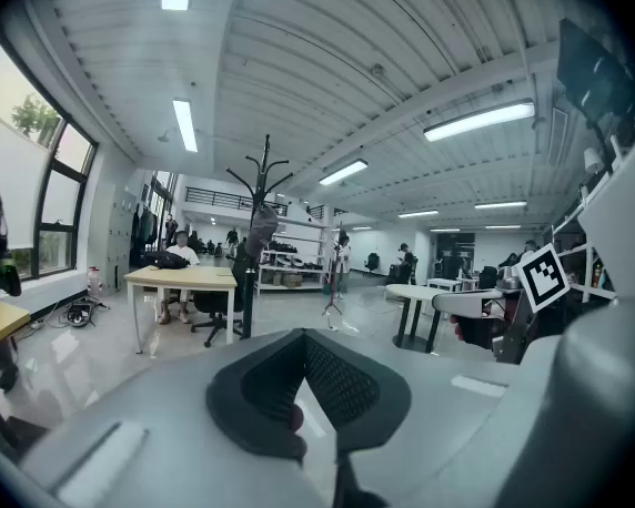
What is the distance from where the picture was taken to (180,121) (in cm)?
125.3

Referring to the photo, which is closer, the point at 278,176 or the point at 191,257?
the point at 191,257

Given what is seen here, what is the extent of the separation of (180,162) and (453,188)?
6150mm

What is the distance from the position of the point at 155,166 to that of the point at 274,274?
3.836 meters

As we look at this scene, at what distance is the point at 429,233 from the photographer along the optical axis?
5621 millimetres

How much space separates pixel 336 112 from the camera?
1.708 meters

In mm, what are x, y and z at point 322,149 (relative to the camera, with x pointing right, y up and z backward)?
(111, 1788, -2565)

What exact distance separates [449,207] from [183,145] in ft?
21.845

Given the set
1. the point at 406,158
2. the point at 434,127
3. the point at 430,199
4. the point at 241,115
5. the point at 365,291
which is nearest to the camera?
the point at 434,127

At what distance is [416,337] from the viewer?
6.983 ft

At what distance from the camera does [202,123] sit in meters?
1.725

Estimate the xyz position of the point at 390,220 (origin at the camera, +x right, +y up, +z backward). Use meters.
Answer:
(2.486, 1.138, -5.448)

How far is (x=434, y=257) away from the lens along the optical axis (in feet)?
19.112

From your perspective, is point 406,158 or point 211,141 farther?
point 406,158

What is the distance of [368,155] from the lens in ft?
8.625

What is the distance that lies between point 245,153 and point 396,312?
445.2cm

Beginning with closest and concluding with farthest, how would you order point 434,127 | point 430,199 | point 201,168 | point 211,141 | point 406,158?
point 434,127 < point 211,141 < point 406,158 < point 201,168 < point 430,199

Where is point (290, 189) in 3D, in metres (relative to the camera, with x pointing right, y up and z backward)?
(-0.675, 1.654, -4.020)

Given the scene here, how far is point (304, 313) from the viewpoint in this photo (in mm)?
2920

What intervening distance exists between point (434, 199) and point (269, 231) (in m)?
4.836

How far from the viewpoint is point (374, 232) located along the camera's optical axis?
5.581 m

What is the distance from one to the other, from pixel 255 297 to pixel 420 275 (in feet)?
18.176
